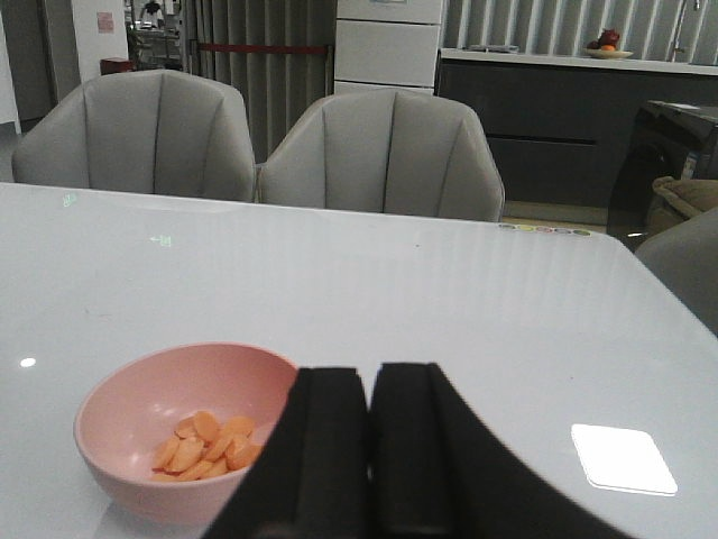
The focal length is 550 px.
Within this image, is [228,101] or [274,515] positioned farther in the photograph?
[228,101]

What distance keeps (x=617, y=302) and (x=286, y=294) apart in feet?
1.221

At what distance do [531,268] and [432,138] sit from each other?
1.624 feet

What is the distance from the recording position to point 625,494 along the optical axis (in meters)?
0.363

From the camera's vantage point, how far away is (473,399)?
0.448 m

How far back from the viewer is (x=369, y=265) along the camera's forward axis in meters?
0.691

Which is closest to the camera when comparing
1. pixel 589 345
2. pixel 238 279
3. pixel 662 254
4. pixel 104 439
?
pixel 104 439

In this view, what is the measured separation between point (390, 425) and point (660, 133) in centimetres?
208.5

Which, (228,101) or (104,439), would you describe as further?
(228,101)

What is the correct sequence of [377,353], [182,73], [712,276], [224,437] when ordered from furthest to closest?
1. [182,73]
2. [712,276]
3. [377,353]
4. [224,437]

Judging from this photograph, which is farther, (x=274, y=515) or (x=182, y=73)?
(x=182, y=73)

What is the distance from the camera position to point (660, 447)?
40.7 centimetres

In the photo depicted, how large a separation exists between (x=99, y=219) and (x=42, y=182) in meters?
0.422

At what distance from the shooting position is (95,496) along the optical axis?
1.106 ft

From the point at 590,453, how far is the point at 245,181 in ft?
2.743

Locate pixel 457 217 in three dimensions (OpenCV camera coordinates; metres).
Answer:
(0.198, -0.077, 1.078)

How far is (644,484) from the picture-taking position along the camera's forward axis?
0.371 metres

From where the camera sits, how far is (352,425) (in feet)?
0.292

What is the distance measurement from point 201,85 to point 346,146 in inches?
13.34

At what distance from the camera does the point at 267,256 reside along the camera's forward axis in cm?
70.1

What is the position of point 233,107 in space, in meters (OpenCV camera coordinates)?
(-0.254, -0.311, 1.155)

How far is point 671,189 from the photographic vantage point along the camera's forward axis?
156.1 cm

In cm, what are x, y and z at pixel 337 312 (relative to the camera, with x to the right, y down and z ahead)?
(-1.9, 5.8, 57.1)
